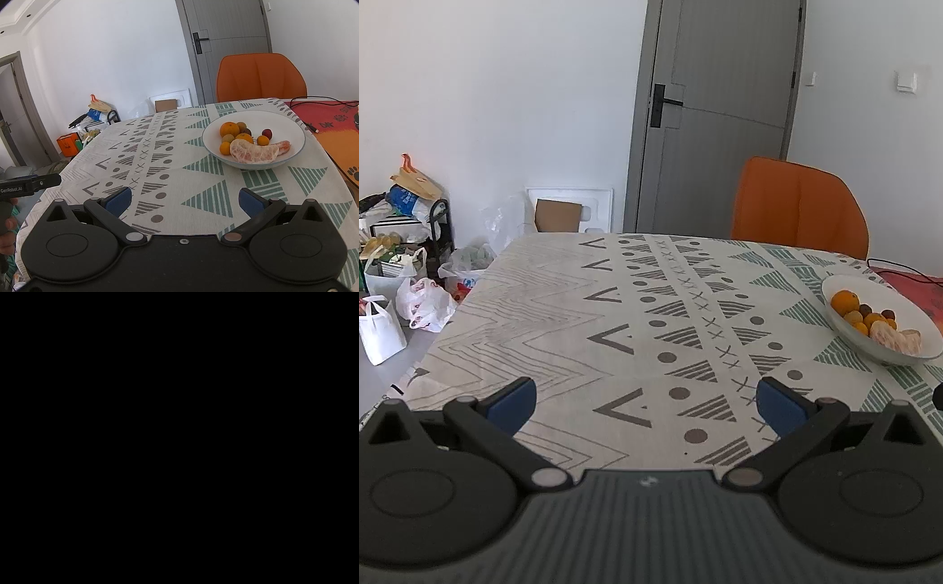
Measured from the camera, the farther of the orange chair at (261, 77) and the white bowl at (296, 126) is the orange chair.
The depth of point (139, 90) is 69.7 in.
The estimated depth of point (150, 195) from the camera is 10.9 in.
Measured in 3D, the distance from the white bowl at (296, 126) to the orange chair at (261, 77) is 22.4 in.
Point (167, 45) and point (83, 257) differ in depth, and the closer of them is point (83, 257).
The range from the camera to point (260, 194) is 8.9 in.
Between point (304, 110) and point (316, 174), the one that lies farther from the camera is point (304, 110).
